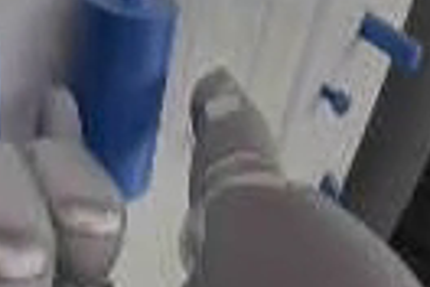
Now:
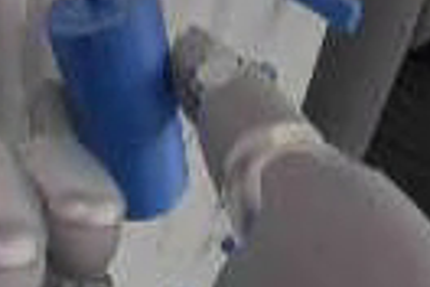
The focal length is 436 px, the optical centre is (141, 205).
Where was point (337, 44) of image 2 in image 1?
[400, 80]
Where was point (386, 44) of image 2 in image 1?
out of view
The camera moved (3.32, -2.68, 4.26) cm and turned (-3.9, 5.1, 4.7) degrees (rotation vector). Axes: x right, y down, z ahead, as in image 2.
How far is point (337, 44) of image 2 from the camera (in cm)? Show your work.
Same point in image 1: (400, 80)
Lens distortion: too large to triangulate
Depth by eye ≈ 35.4 cm
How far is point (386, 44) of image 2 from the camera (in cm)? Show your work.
Same point in image 1: out of view, so can't triangulate
Depth by eye ≈ 48.9 cm
